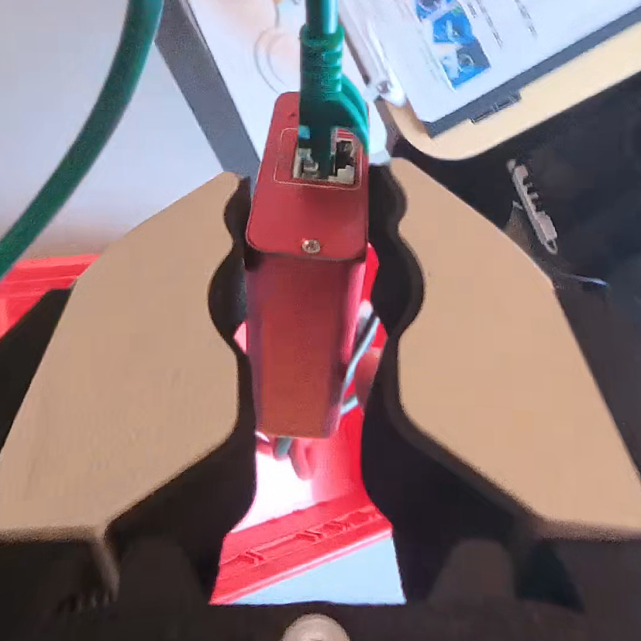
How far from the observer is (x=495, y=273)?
0.319ft

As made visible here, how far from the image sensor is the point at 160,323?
88 millimetres

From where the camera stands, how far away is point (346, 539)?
46.5 cm

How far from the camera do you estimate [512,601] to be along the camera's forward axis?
2.44 inches

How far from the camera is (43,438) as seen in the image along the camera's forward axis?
0.244 ft

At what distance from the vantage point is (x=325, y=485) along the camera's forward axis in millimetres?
554
